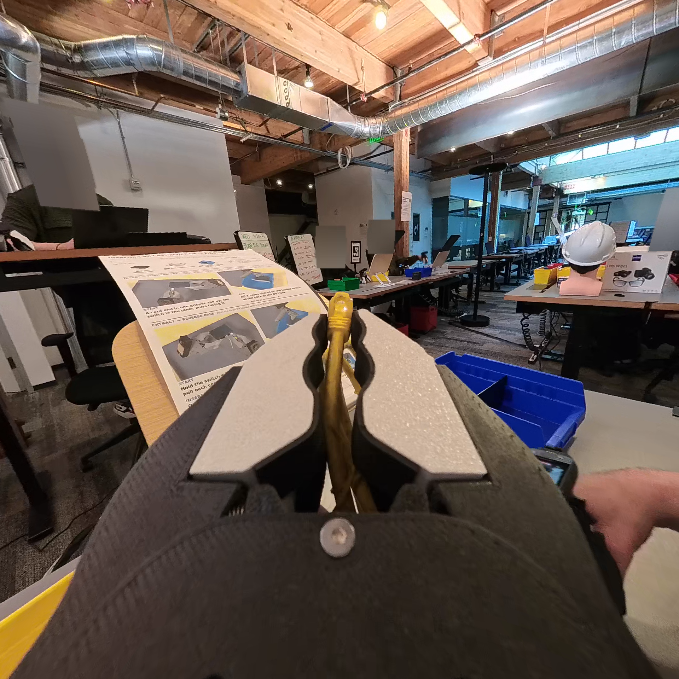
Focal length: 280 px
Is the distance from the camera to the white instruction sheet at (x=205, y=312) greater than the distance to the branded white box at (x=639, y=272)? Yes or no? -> No
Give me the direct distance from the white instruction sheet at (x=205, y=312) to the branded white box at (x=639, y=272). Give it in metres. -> ~2.171 m
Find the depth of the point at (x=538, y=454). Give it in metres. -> It's 0.275 m away.
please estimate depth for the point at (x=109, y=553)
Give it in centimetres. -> Roughly 5.0 cm from the viewpoint.
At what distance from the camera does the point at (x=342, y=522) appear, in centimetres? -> Somewhere near 5.1 cm.
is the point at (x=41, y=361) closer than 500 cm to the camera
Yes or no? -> Yes
